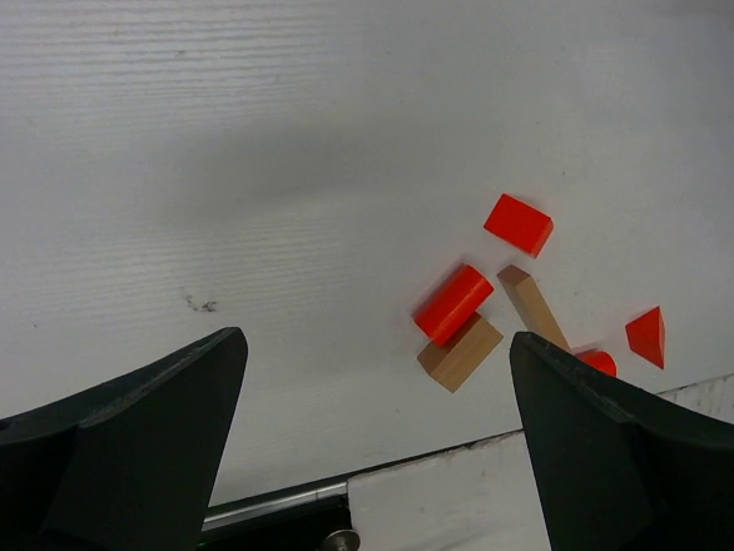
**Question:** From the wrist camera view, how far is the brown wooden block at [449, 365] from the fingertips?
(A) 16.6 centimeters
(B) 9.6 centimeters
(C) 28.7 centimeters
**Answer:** A

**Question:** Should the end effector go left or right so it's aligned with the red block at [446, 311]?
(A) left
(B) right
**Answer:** B

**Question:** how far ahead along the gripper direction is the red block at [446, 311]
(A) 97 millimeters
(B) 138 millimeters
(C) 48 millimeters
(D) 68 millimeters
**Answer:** A

